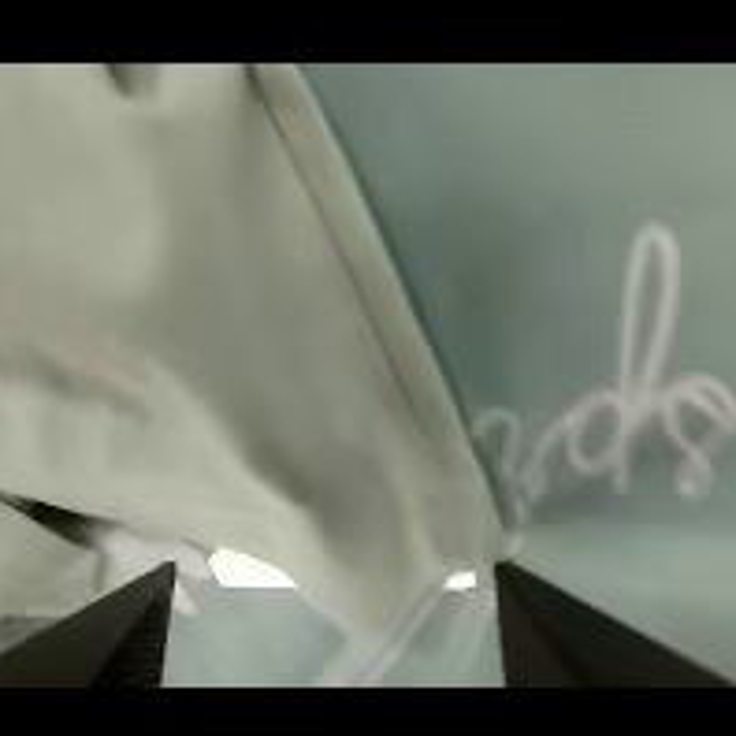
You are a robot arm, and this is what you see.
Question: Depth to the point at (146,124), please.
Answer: 19.1 cm

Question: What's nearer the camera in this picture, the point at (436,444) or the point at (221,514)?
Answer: the point at (436,444)

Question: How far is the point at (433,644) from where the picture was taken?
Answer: 22.1 cm

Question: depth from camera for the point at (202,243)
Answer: 19.8 cm

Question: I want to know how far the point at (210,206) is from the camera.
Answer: 19.4 cm

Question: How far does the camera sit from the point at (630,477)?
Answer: 16.9 cm

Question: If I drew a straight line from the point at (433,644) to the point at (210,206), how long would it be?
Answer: 12.4 cm

